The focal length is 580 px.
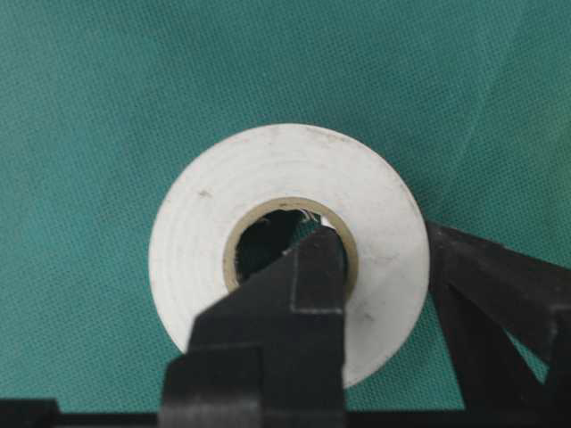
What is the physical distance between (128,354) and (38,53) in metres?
0.10

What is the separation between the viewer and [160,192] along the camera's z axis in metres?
0.18

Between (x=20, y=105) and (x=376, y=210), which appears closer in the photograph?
(x=376, y=210)

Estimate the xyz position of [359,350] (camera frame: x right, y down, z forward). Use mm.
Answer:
(21, 34, 156)

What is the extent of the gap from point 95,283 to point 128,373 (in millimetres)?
29

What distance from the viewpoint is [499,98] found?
0.19 metres

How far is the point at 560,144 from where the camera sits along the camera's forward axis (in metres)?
0.19

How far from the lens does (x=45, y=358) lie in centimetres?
17.7

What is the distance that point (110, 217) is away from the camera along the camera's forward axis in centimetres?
17.7

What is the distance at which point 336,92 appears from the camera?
0.18 meters

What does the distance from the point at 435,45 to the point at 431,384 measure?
10.9 centimetres

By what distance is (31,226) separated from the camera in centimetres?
17.5

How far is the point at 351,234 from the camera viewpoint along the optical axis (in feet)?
0.50

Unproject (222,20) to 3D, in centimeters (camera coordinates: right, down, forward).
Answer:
(-1.8, -6.2, 17.8)

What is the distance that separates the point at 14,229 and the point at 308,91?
0.10 metres

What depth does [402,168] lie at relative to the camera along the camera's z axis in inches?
7.25

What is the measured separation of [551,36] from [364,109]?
2.59 inches

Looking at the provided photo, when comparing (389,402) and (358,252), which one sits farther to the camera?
(389,402)

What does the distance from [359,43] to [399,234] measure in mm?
66

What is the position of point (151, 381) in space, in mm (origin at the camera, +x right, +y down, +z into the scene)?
(-40, 49, 180)

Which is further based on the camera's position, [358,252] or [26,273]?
[26,273]
